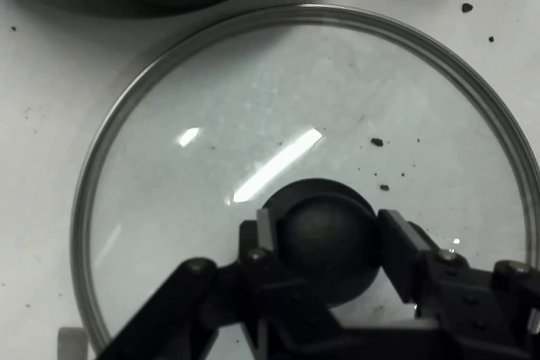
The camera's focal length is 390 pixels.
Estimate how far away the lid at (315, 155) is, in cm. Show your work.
Actual size ≈ 24.5 cm
Opposite edges: (76, 198), (514, 120)
Size in pixels = √((514 - 76)² + (198 - 120)²) = 445 px
Distance from the camera = focal length × actual size / size in pixels = 390 × 24.5 / 445 = 21.5 cm
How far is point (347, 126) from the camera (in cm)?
21.6
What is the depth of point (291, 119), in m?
0.218
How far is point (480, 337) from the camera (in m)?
0.085
